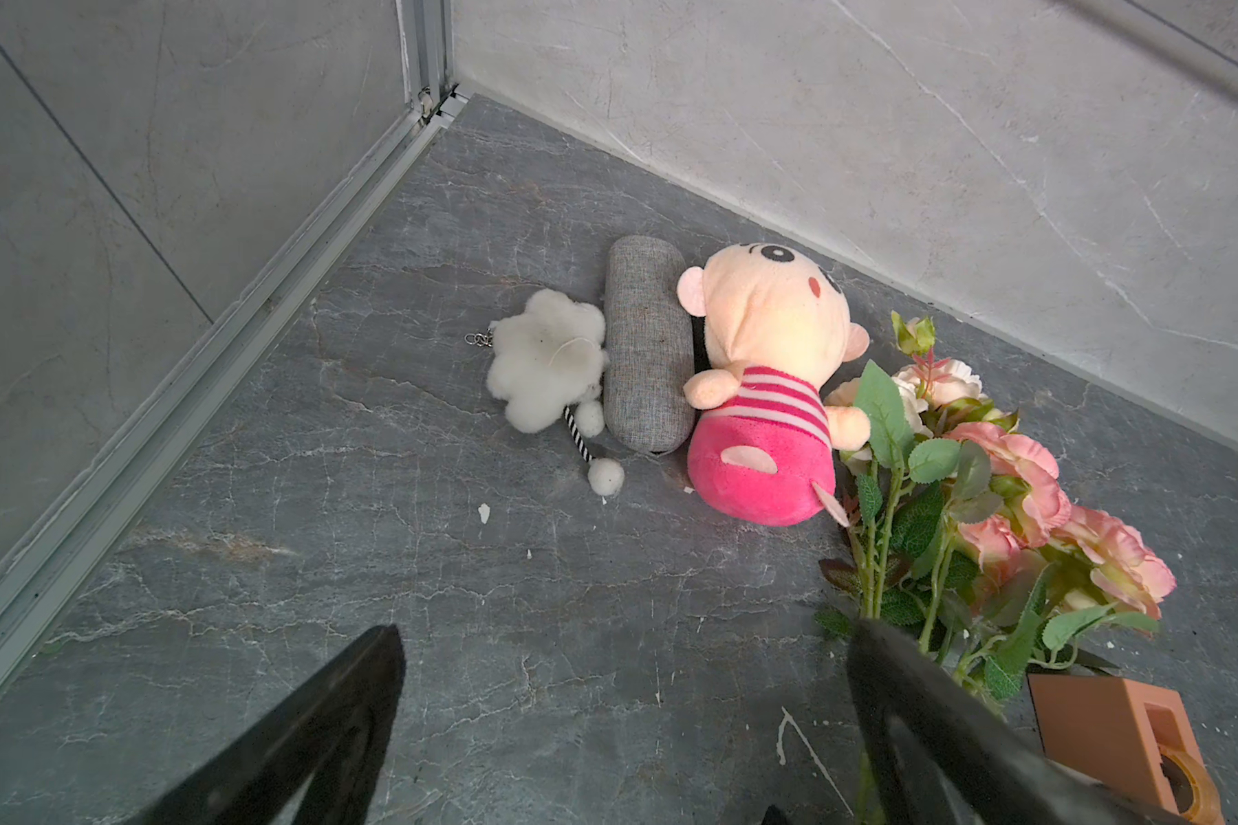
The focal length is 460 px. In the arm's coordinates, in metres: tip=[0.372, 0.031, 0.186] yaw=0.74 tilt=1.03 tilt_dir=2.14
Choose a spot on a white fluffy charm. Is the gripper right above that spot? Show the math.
White fluffy charm: at (544, 357)
Where the gripper would land: (534, 675)
Offset right in the picture ≈ -0.014 m (measured parallel to the ground, though from here the point appears right of the landing spot)
Offset up in the picture ≈ 0.158 m
Picture right, in the arm's axes = (cos(yaw), sin(yaw)) = (cos(0.74), sin(0.74)) = (0.738, 0.674)
Picture up, in the arm's axes = (-sin(yaw), cos(yaw)) = (-0.674, 0.738)
Move = offset right × picture right + offset up × picture up = -0.014 × (0.738, 0.674) + 0.158 × (-0.674, 0.738) = (-0.117, 0.107) m
Target = tip + move = (0.372, 0.031) + (-0.117, 0.107) = (0.255, 0.138) m
Length of the move = √((-0.117)² + 0.107²) = 0.159 m
Lined up (within 0.02 m)? 0.159 ≥ 0.02, so no
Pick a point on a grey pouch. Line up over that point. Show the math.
Grey pouch: at (646, 344)
Where the gripper would land: (534, 675)
Offset right in the picture ≈ 0.050 m
Offset up in the picture ≈ 0.178 m
Picture right, in the arm's axes = (cos(yaw), sin(yaw)) = (cos(0.74), sin(0.74)) = (0.738, 0.674)
Picture up, in the arm's axes = (-sin(yaw), cos(yaw)) = (-0.674, 0.738)
Move = offset right × picture right + offset up × picture up = 0.050 × (0.738, 0.674) + 0.178 × (-0.674, 0.738) = (-0.083, 0.165) m
Target = tip + move = (0.372, 0.031) + (-0.083, 0.165) = (0.289, 0.196) m
Length of the move = √((-0.083)² + 0.165²) = 0.185 m
Already lined up (within 0.02 m)? 0.185 ≥ 0.02, so no
